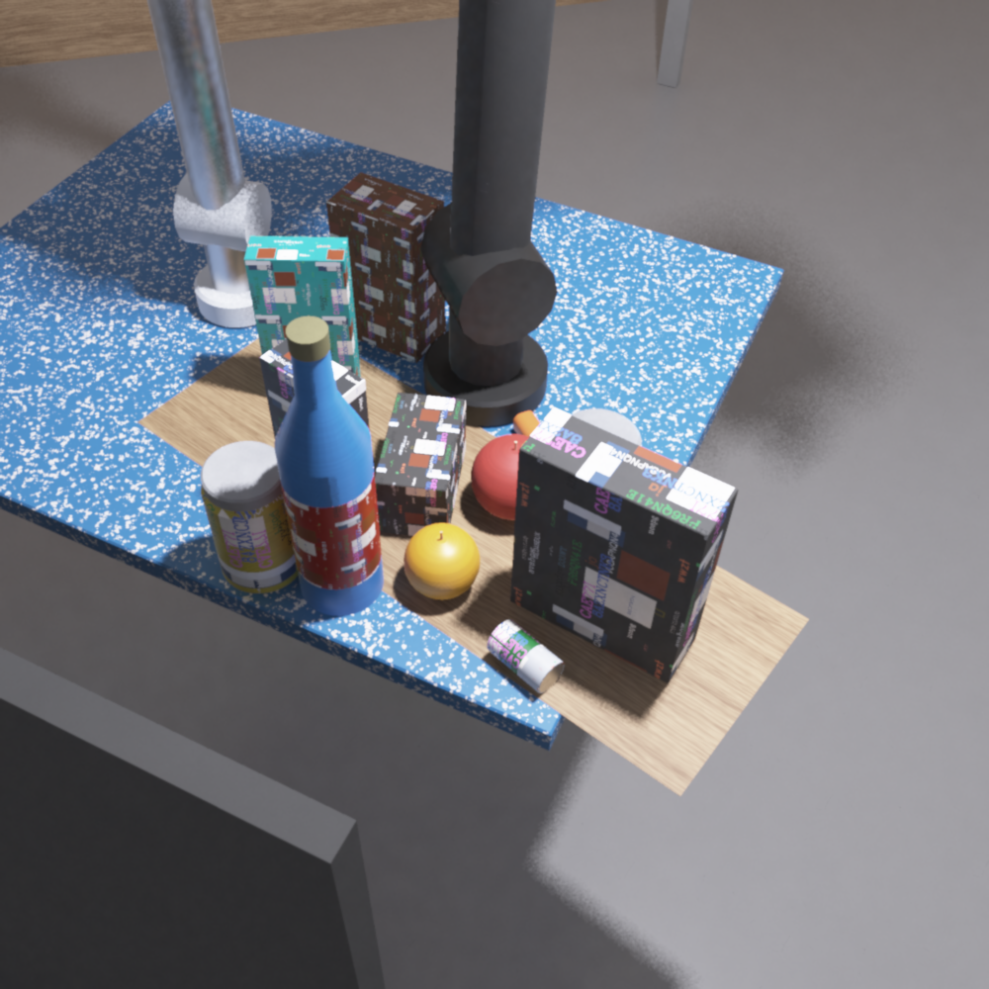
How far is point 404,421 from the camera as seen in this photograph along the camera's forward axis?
1.042 m

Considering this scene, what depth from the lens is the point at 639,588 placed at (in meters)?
0.875

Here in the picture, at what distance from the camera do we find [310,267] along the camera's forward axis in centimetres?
103.2

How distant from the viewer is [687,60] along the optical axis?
10.530 ft

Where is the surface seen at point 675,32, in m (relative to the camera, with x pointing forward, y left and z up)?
(2.986, -0.495, 1.261)

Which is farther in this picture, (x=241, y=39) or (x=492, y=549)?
(x=241, y=39)

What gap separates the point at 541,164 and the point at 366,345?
69.91 inches

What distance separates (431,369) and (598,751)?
837 mm

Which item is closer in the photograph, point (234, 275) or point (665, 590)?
point (665, 590)

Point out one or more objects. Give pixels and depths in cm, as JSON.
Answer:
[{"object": "box", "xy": [389, 264], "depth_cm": 111.8}]

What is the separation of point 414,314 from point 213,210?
0.234 metres

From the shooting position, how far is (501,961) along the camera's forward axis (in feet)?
5.007

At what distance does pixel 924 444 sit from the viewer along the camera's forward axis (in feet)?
7.226

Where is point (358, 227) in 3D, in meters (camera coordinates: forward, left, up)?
(1.104, 0.137, 0.269)

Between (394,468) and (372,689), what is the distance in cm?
88.1

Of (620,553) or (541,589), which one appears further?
(541,589)

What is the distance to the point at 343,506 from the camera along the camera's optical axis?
87.3 cm

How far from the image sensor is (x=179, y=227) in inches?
45.40
